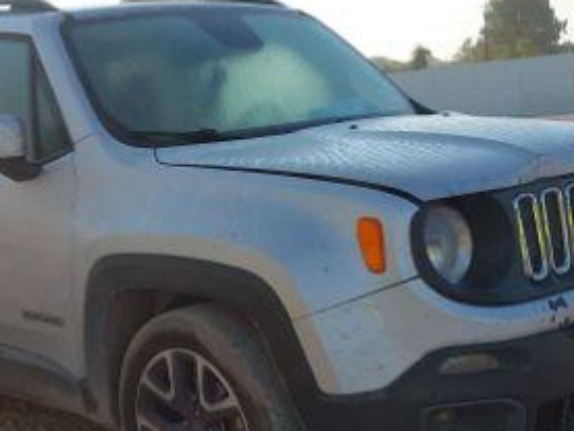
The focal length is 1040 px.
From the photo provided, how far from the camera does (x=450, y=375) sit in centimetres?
289

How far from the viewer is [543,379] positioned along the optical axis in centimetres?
295

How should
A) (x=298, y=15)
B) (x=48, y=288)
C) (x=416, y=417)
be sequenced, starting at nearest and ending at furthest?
1. (x=416, y=417)
2. (x=48, y=288)
3. (x=298, y=15)

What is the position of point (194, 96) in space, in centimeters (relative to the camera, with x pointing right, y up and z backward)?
(-35, 44, -392)

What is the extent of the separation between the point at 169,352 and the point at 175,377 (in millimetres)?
88

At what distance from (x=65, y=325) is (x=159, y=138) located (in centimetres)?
76

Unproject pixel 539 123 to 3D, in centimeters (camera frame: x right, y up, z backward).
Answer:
(90, 32, -387)

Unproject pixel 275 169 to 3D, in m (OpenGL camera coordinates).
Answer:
(-0.04, 0.14, -3.18)

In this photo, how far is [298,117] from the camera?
4022 mm

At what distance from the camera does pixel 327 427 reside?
9.84 feet

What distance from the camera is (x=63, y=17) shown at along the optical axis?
4091mm

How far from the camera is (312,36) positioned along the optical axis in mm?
4765

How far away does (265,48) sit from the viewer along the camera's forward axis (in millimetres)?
4367

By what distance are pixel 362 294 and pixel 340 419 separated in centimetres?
37

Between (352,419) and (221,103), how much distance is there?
146 cm

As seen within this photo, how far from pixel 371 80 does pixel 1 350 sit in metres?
1.96

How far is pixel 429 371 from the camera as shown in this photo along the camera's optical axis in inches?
114

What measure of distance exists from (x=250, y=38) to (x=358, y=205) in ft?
5.37

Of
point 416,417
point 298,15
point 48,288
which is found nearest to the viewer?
point 416,417

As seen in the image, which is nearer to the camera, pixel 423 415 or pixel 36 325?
pixel 423 415

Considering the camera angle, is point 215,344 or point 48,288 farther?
point 48,288

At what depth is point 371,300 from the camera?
9.59ft
